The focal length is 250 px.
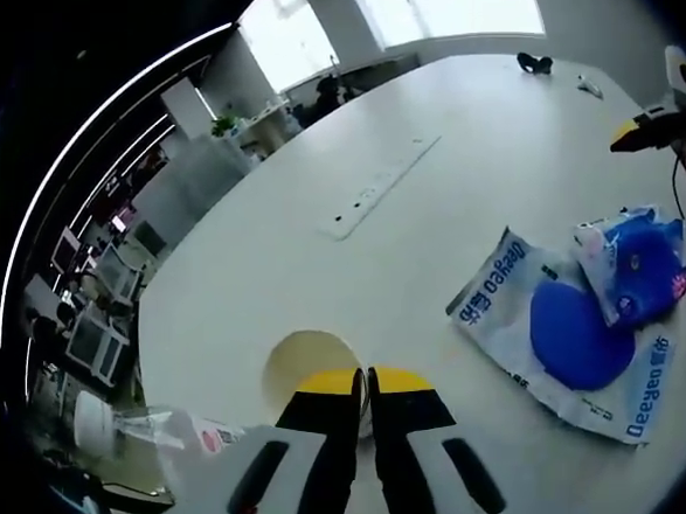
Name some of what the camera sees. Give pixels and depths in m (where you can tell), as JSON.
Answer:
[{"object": "blue patterned bag", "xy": [637, 262]}, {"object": "clear plastic bottle", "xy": [134, 431]}, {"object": "long flat white strip", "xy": [380, 186], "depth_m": 0.365}, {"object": "paper cup", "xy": [304, 367], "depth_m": 0.123}, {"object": "table", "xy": [310, 244], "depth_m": 0.342}]

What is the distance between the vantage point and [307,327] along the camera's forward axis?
0.819 ft

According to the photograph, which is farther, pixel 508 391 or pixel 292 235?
pixel 292 235

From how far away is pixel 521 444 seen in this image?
9.7 cm

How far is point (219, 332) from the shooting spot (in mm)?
309

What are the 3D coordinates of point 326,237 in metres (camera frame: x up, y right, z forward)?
(0.026, -0.022, 0.335)

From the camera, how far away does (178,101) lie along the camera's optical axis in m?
3.55

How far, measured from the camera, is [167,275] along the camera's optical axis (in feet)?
1.86

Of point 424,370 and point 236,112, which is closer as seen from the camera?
point 424,370

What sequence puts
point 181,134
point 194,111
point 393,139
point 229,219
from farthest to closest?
1. point 181,134
2. point 194,111
3. point 229,219
4. point 393,139

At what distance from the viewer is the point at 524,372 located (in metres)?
0.12

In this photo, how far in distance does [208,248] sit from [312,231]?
12.26 inches

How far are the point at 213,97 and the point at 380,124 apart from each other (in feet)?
20.92

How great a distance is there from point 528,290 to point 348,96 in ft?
9.86

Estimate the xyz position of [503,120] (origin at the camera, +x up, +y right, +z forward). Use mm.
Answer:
(277, 314, 364)

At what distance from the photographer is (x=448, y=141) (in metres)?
0.38

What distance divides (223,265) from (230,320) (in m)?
0.15

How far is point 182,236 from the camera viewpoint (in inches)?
33.76
